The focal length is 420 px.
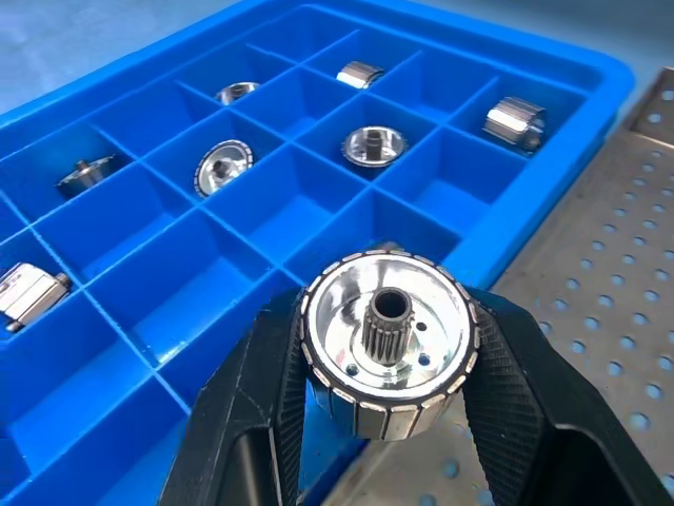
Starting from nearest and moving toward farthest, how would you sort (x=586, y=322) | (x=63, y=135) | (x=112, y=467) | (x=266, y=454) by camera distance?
1. (x=266, y=454)
2. (x=112, y=467)
3. (x=586, y=322)
4. (x=63, y=135)

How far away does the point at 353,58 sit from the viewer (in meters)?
0.29

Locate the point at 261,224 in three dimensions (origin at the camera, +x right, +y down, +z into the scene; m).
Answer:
(-0.038, -0.016, 0.226)

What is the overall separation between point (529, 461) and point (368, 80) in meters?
0.23

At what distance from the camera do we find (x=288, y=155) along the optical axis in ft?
0.71

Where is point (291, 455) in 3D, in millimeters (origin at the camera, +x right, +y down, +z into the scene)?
(-7, 33, 68)

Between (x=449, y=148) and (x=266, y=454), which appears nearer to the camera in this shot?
(x=266, y=454)

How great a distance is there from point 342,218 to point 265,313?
0.10m

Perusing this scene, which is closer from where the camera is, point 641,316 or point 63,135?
point 641,316

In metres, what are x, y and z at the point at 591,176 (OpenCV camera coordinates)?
(0.148, -0.044, 0.238)

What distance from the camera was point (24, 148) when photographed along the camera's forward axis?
214mm

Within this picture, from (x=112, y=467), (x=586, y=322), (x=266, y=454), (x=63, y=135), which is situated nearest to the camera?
(x=266, y=454)

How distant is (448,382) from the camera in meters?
0.08

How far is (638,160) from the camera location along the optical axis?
0.24 metres

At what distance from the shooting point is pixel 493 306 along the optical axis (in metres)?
0.08

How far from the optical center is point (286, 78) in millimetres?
259

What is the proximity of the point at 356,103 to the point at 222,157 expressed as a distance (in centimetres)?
8.1

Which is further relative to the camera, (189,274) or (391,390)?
(189,274)

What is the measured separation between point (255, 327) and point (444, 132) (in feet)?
0.57

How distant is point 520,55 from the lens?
0.740 feet

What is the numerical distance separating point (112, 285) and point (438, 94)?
221mm

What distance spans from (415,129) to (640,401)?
160mm

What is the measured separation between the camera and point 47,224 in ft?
0.62
